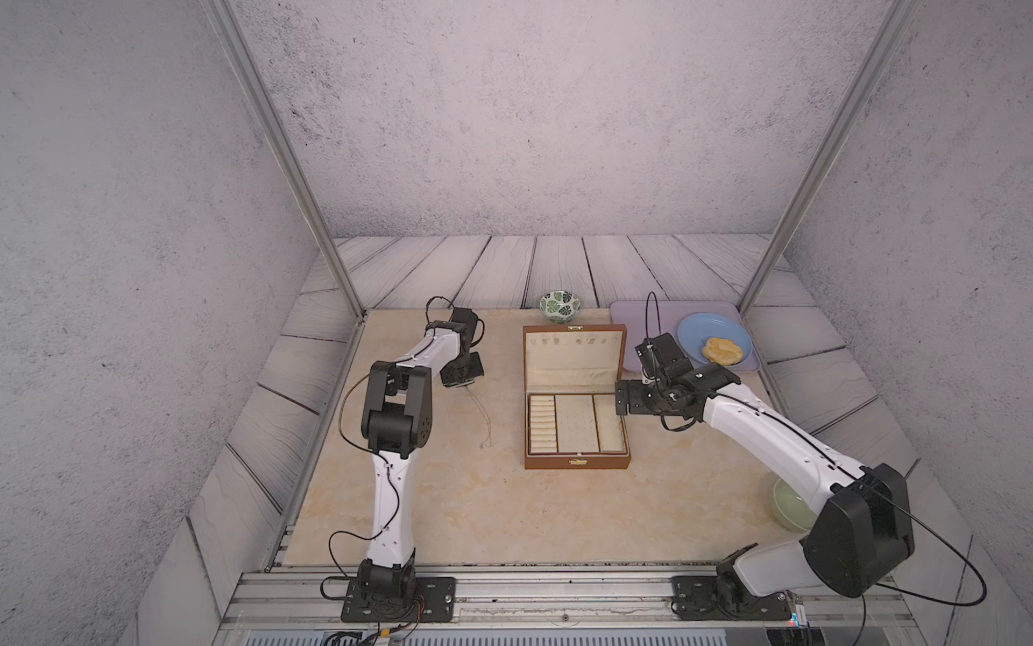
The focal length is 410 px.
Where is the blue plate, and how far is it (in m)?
(693, 334), 1.131 m
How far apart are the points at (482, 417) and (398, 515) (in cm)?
38.9
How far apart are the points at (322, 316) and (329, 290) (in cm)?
8.1
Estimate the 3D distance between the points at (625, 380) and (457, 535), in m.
0.47
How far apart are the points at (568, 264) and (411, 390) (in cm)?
66.9
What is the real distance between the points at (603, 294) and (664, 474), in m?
0.55
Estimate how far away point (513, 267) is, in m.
1.15
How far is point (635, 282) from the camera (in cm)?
119.7
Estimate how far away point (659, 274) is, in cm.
117.7
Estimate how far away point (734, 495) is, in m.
0.87
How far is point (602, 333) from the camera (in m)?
0.92
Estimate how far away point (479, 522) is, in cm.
84.1
